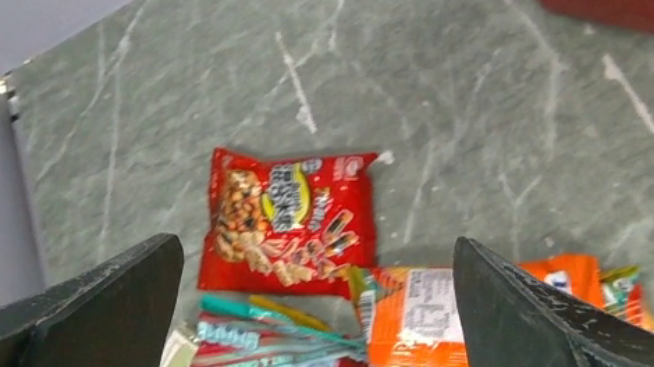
What does the small red packet @ (x=292, y=221) measure across? Reply in plain English.
Answer: In reality, the small red packet @ (x=292, y=221) is 13.0cm wide.
What's the depth of the small red packet @ (x=292, y=221) in this frame? Reply in plain English.
Answer: The estimated depth of the small red packet @ (x=292, y=221) from the camera is 40.7cm.
